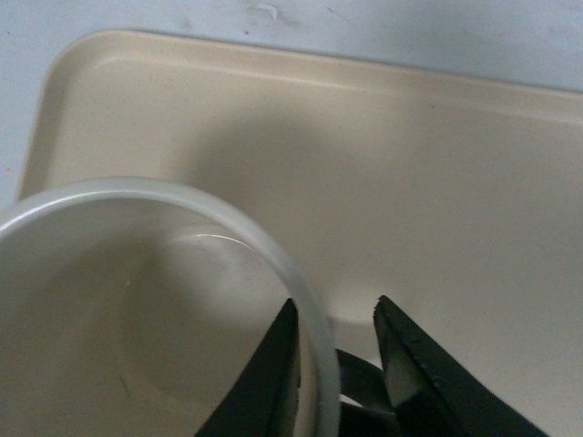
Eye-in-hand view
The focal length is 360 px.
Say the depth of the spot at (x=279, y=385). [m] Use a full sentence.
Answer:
The spot at (x=279, y=385) is at a depth of 0.067 meters.
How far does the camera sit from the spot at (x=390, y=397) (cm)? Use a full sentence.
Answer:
The range from the camera to the spot at (x=390, y=397) is 9.0 centimeters.
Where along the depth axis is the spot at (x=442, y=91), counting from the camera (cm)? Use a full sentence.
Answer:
The camera sees the spot at (x=442, y=91) at a depth of 17.2 centimeters.
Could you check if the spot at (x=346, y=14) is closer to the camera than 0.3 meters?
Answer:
Yes
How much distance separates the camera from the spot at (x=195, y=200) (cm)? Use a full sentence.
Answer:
The camera sees the spot at (x=195, y=200) at a depth of 8.1 centimeters.
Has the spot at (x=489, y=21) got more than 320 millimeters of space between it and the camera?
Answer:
No
